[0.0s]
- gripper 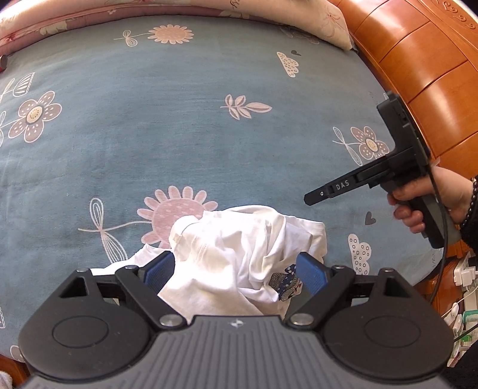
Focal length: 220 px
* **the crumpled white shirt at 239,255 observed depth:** 301 millimeters.
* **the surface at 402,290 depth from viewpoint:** 69 millimeters.
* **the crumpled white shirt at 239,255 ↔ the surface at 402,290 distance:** 243 millimeters.
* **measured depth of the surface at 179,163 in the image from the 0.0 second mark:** 420 millimeters.
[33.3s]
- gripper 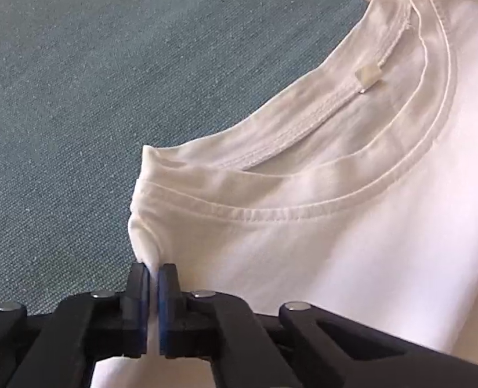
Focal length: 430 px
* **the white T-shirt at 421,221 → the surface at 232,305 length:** 101 millimeters.
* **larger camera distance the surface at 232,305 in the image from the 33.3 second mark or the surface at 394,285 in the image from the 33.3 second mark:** The surface at 394,285 in the image from the 33.3 second mark.
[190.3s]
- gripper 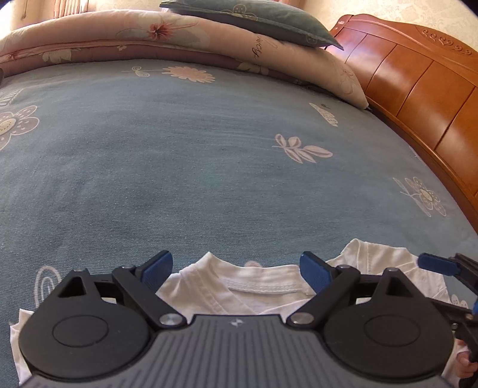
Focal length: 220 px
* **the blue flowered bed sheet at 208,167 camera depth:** 267 millimeters.
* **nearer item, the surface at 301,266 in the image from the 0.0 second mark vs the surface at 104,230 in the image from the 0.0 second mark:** The surface at 301,266 in the image from the 0.0 second mark.
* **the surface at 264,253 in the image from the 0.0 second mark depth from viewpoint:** 297 millimeters.
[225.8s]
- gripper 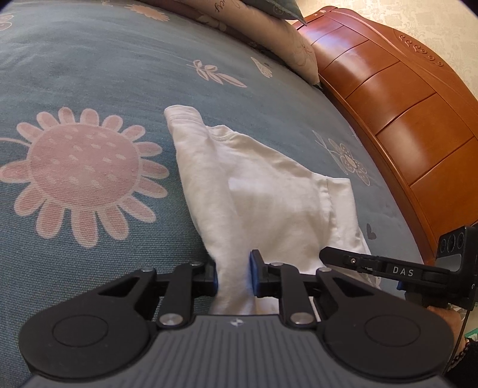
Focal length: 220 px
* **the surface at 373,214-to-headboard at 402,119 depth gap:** 255 millimeters.
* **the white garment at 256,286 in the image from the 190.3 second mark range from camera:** 171 millimeters.
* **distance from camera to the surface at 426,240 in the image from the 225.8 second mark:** 557 millimeters.
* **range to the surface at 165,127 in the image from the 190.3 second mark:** 300 millimeters.
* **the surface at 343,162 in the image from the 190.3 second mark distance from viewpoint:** 376 millimeters.
